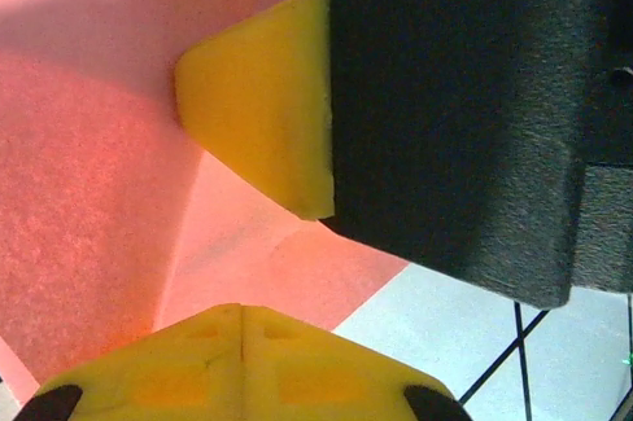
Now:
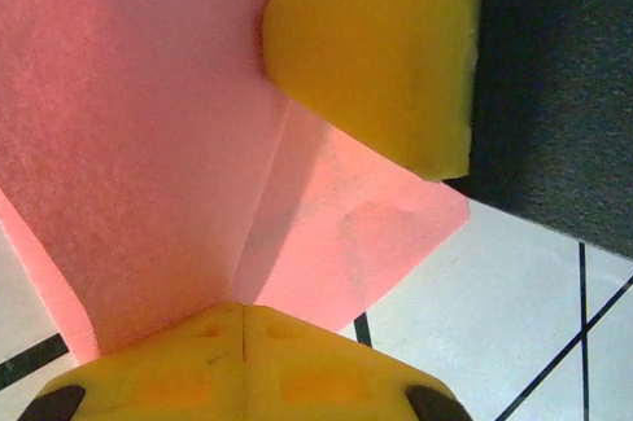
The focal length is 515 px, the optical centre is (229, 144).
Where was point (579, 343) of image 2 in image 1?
[516, 349]
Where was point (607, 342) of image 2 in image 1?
[545, 346]
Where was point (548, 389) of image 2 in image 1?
[487, 392]
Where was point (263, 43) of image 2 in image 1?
[174, 95]
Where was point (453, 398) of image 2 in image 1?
on the gripper
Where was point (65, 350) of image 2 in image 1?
out of view
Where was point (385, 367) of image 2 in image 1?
on the gripper
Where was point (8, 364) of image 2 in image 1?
out of view
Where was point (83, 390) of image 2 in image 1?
on the gripper
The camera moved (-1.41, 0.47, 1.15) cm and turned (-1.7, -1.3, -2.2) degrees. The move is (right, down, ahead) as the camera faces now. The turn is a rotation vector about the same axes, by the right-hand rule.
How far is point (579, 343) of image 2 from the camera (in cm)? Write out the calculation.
In image 1: (516, 349)
Lens distortion: small
Corrected for the turn = (516, 349) rotated by (1.7, 1.3, 2.2) degrees = (520, 345)
Parallax in x = 520 - 579 = -59 px
Pixels from centre = 520 - 229 = 291 px
Depth = (focal length * move right - pixels from centre * move ahead) / parallax = (515 * (-1.41) - 291 * 1.15) / (-59) = (-726.15 - 334.65) / (-59) = -1060.8 / (-59) = 18.0 cm
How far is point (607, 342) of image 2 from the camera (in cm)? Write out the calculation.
In image 1: (545, 346)
Lens distortion: small
Corrected for the turn = (545, 346) rotated by (1.7, 1.3, 2.2) degrees = (550, 343)
Parallax in x = 550 - 607 = -57 px
Pixels from centre = 550 - 229 = 321 px
Depth = (focal length * move right - pixels from centre * move ahead) / parallax = (515 * (-1.41) - 321 * 1.15) / (-57) = (-726.15 - 369.15) / (-57) = -1095.3 / (-57) = 19.2 cm
